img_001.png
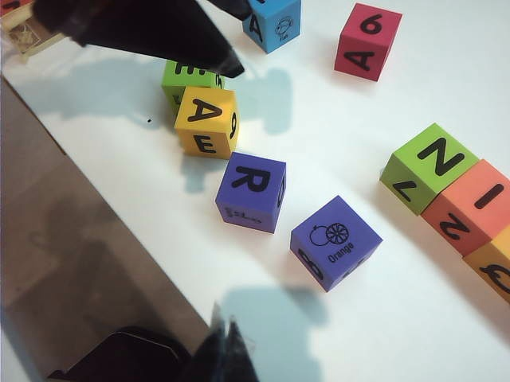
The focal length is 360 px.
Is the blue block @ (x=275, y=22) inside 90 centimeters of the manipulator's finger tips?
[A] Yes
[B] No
[A]
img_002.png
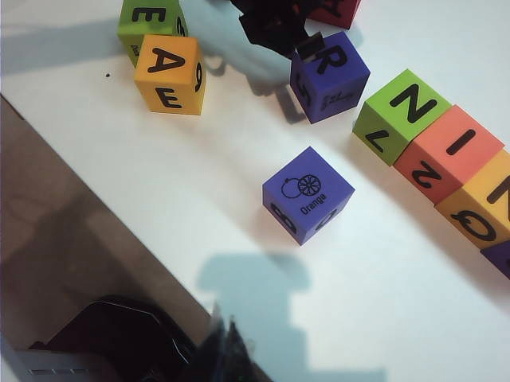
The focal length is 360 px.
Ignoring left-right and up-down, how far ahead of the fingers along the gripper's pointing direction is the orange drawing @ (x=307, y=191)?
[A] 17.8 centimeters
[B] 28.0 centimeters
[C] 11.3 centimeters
[A]
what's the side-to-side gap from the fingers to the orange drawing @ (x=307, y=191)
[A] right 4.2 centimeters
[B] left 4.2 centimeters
[A]
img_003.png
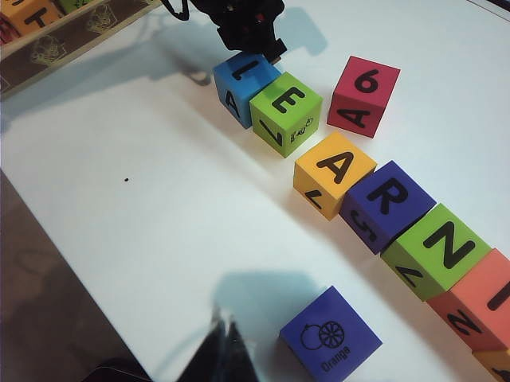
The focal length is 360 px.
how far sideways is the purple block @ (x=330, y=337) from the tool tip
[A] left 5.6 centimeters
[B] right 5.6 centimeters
[B]
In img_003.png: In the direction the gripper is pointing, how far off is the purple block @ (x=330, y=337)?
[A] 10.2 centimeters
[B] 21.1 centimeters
[A]
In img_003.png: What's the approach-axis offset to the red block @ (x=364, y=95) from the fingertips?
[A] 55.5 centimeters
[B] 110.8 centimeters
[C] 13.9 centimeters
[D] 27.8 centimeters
[D]
